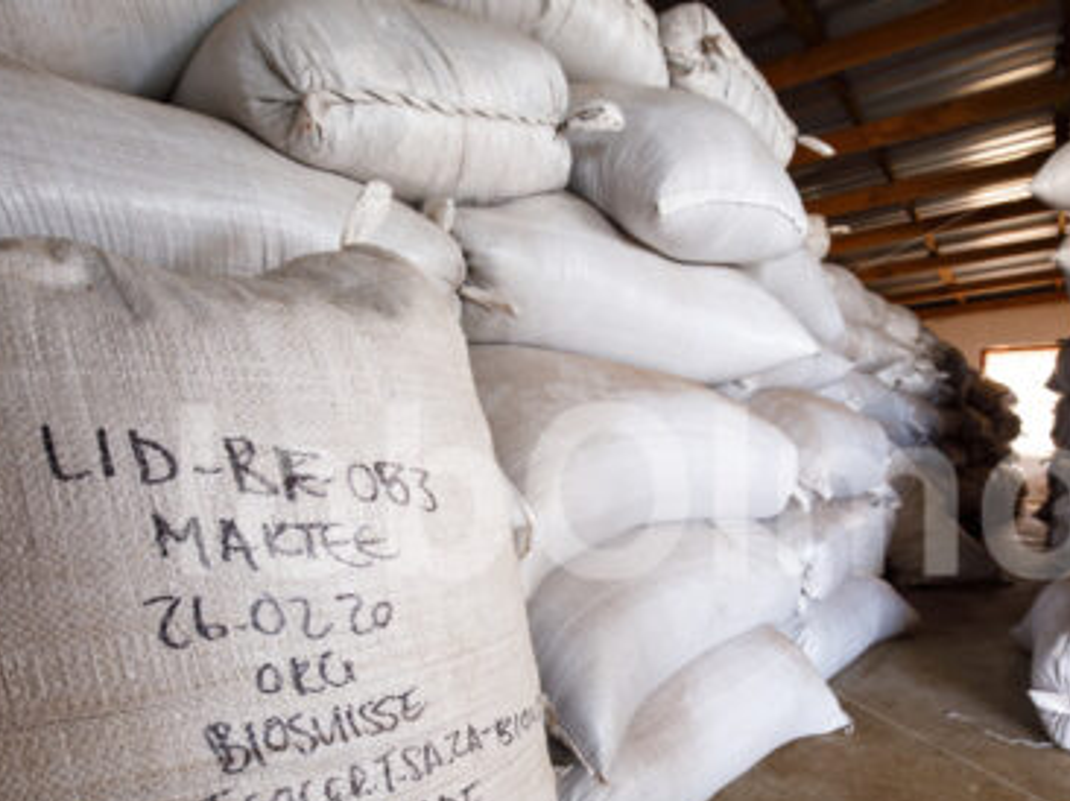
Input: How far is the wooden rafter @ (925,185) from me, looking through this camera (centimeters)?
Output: around 440.1 cm
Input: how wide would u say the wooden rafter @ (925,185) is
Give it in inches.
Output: around 5.1 in
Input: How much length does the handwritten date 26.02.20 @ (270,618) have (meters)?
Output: around 0.234 m
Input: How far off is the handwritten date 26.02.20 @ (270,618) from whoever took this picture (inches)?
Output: around 28.8 in
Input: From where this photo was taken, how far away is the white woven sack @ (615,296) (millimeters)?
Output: around 1388 mm
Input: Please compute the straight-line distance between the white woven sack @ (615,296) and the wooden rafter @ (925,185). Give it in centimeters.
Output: around 377.4 cm
